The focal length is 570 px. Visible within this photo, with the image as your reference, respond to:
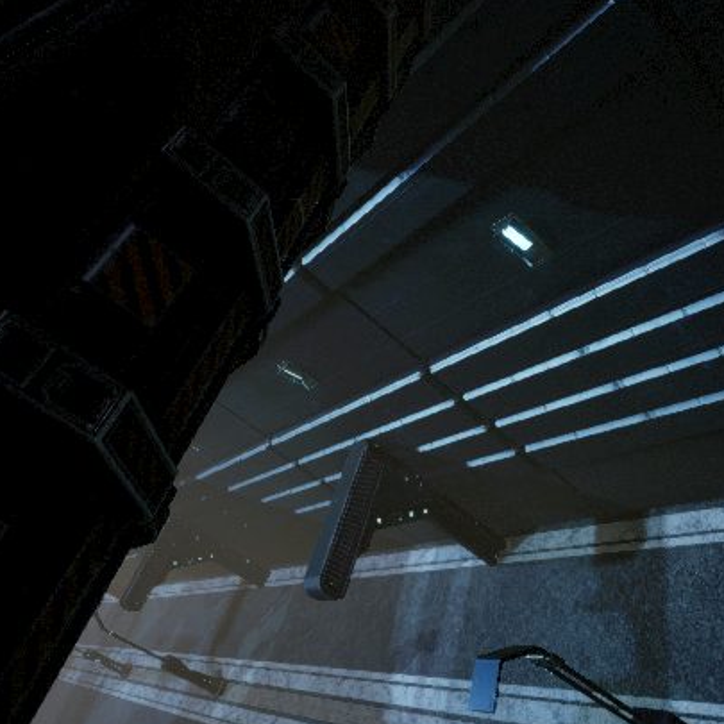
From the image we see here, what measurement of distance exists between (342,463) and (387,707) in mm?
6290

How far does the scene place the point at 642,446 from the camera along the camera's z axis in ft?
35.3

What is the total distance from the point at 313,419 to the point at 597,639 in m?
7.49

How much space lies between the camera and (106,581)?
2624 millimetres

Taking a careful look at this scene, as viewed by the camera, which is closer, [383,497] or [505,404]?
[505,404]

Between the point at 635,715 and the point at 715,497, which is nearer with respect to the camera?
the point at 635,715

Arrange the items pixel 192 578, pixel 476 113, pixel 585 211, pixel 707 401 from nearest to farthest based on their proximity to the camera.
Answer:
pixel 476 113
pixel 585 211
pixel 707 401
pixel 192 578

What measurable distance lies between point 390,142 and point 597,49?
102 inches

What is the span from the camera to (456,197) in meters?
7.95

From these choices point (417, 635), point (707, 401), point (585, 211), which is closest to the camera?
point (585, 211)

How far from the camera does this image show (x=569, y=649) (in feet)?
39.5

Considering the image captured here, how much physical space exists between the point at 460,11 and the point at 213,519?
1882 centimetres

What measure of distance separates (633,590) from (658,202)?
808 centimetres

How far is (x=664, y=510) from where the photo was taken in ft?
40.6

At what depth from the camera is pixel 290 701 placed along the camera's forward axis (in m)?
17.6

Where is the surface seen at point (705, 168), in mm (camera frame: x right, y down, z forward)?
(4044, -2286, 6971)

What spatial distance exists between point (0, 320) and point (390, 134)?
6476mm

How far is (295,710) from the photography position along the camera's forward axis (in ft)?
56.4

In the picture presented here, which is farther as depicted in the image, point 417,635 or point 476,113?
point 417,635

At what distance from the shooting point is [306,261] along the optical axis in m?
9.73

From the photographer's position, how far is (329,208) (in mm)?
4355

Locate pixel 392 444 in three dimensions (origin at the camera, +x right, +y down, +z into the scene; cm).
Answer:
(68, 190, 1330)

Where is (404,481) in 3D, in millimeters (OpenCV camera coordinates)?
(990, 2820, 13579)
